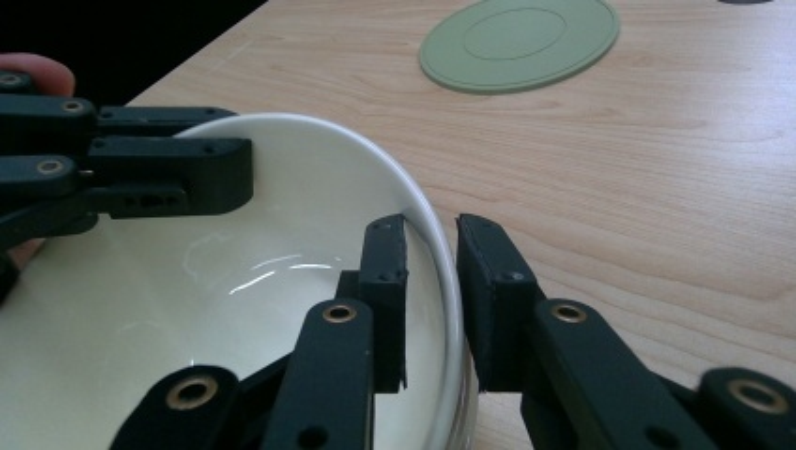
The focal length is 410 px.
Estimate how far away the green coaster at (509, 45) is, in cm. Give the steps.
Physical span ≈ 15.5 cm
Edges: (421, 46), (611, 46)
Apparent span = 611 - 421 = 190 px
Distance = focal length × physical span / apparent span = 410 × 15.5 / 190 = 33.4 cm
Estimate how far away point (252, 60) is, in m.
0.462
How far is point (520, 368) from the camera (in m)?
0.074
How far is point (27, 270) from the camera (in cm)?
12.4
